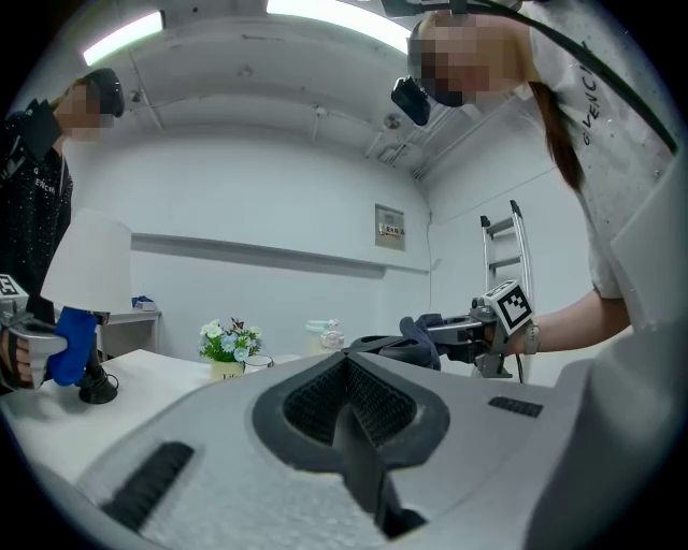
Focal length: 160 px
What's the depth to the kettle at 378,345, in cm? About 15.5 centimeters from the camera.
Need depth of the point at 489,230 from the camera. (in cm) Around 131.0 centimeters.
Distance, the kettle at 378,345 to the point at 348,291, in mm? Estimated: 1646 millimeters.
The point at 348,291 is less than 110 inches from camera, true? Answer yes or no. yes
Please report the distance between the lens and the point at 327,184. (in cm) The depth is 176.8 centimeters.
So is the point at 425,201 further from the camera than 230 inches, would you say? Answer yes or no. no
